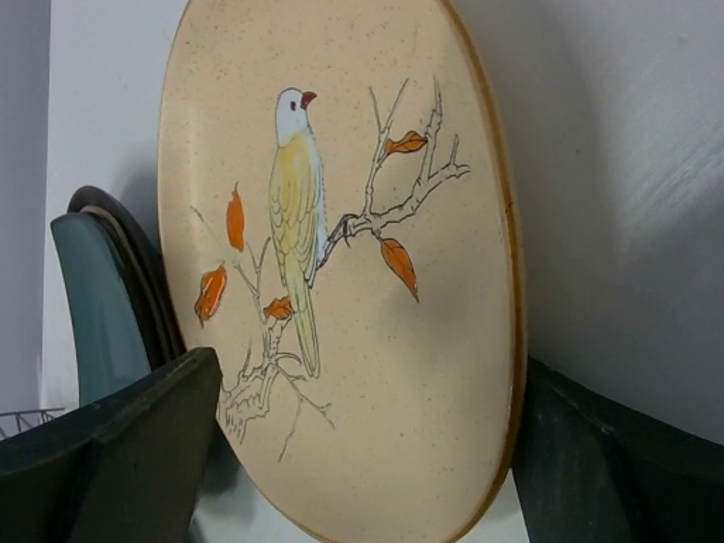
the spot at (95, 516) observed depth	8.0 centimetres
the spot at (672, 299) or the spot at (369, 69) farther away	The spot at (369, 69)
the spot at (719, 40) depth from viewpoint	10.1 centimetres
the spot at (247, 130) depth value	20.9 centimetres
